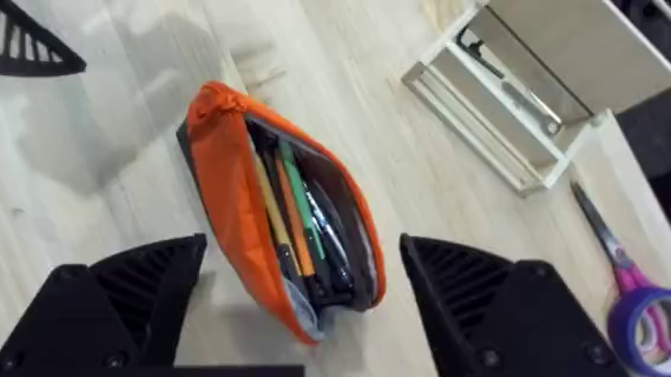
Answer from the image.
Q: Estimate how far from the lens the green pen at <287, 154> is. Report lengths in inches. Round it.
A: ~15 in.
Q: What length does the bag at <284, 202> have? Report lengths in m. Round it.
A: ~0.22 m.
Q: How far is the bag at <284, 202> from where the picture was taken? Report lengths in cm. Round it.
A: ~37 cm.
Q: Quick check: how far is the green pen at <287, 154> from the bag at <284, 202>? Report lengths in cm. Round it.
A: ~4 cm.
